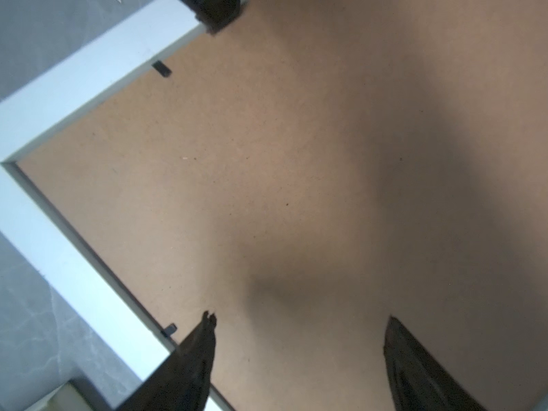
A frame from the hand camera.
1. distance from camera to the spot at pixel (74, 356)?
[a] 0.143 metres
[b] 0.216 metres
a
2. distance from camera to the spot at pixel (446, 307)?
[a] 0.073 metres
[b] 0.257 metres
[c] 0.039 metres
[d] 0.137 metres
d
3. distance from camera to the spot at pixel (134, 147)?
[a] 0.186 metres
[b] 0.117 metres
b
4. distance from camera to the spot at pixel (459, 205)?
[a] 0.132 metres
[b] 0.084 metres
a
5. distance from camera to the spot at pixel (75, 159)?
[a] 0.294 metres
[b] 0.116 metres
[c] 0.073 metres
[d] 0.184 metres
b
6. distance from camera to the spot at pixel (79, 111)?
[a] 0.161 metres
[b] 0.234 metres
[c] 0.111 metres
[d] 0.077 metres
c
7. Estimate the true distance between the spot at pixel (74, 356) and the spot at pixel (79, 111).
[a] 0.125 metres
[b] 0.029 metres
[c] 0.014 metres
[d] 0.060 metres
a
